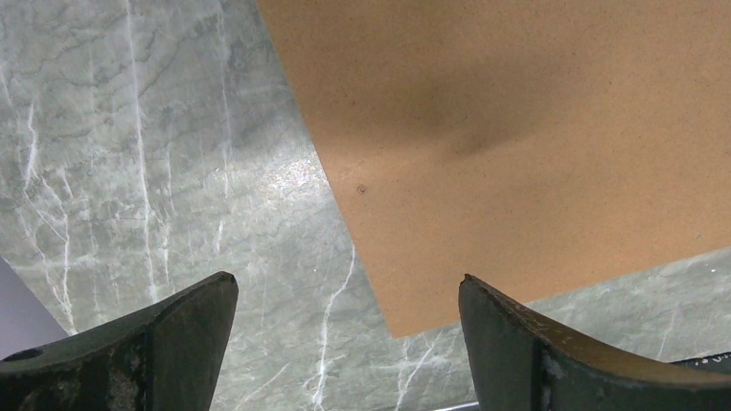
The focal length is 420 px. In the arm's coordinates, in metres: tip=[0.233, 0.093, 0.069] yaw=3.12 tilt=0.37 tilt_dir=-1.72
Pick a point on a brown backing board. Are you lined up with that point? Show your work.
Brown backing board: at (539, 129)
Going straight down, the gripper lands at: (344, 203)
Offset right in the image: about 0.090 m
Offset up in the image: about 0.036 m
Image right, in the arm's axes = (cos(yaw), sin(yaw)) = (cos(3.12), sin(3.12)) = (-1.000, 0.022)
Image up, in the arm's axes = (-sin(yaw), cos(yaw)) = (-0.022, -1.000)
Move = offset right * image right + offset up * image up = 0.090 * (-1.000, 0.022) + 0.036 * (-0.022, -1.000) = (-0.091, -0.034) m
Goal = tip + move = (0.233, 0.093) + (-0.091, -0.034) = (0.142, 0.059) m
Length of the move = sqrt((-0.091)^2 + (-0.034)^2) = 0.097 m
Lined up (within 0.02 m)? 0.097 >= 0.02, so no
